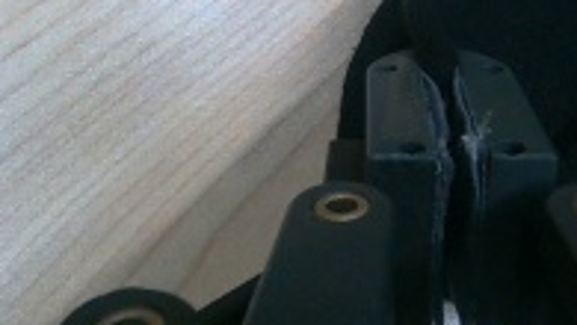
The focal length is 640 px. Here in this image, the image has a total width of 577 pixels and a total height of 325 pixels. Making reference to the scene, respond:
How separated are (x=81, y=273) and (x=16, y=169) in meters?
0.019

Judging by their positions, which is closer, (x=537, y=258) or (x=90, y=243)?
(x=537, y=258)

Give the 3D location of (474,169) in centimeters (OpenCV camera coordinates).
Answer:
(2.3, 0.1, 7.8)

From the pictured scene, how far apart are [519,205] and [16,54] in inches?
3.32

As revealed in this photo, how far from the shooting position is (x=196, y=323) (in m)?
0.064

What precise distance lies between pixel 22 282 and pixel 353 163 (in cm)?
5.2

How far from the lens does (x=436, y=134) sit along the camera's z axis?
82 millimetres

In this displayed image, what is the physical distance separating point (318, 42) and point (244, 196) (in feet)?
0.110

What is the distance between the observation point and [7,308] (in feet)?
0.328

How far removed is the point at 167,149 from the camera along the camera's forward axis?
11.1 centimetres

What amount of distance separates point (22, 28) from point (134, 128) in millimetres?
26

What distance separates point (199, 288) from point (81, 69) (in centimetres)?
4.2

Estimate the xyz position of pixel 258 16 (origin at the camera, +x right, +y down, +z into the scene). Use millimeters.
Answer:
(-5, -28, 122)

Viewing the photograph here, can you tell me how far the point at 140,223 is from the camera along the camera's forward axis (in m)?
0.107

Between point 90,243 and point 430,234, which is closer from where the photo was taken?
point 430,234

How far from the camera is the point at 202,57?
0.385ft

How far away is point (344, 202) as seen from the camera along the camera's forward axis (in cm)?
7.4

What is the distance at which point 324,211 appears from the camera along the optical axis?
0.073m

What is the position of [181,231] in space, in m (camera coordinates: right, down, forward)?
(-0.016, 0.011, 0.107)

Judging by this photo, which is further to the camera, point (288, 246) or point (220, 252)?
point (220, 252)

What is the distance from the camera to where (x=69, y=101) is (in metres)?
0.111
